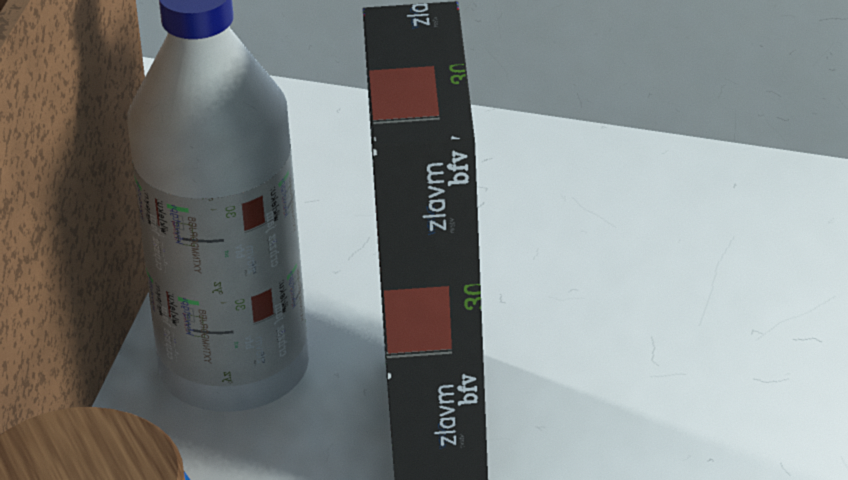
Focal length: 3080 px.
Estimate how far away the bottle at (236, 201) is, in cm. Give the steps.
Actual span ≈ 6.6 cm
Edges: (138, 211), (294, 196)
Apparent span = √((294 - 138)² + (211 - 196)²) = 157 px
Depth = focal length × actual span / apparent span = 3080 × 6.6 / 157 = 129.5 cm
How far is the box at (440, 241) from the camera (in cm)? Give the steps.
Actual span ≈ 4.0 cm
Edges: (378, 246), (478, 239)
Apparent span = √((478 - 378)² + (246 - 239)²) = 100 px
Depth = focal length × actual span / apparent span = 3080 × 4.0 / 100 = 123.2 cm
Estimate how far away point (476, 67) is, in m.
1.79
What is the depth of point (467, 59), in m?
1.79
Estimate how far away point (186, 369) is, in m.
1.35
